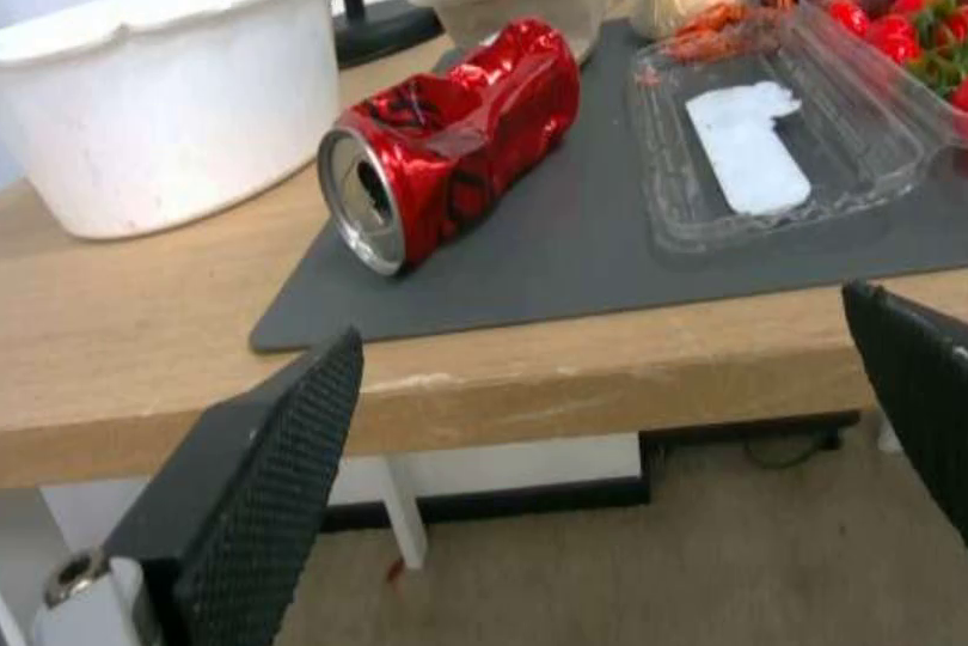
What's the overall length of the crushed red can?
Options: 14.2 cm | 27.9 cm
14.2 cm
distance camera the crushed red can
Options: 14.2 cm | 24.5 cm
24.5 cm
